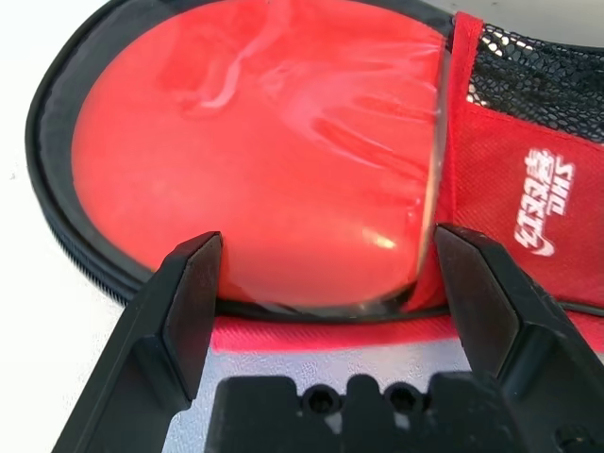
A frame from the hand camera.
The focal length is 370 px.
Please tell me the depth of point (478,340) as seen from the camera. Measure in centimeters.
9.1 centimeters
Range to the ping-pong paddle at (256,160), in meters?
0.136 meters
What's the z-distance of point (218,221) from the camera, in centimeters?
12.6 centimeters
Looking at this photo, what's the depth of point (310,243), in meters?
0.123 meters
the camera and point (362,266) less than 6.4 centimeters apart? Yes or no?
no
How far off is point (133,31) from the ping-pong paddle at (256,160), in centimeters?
8.3 centimeters
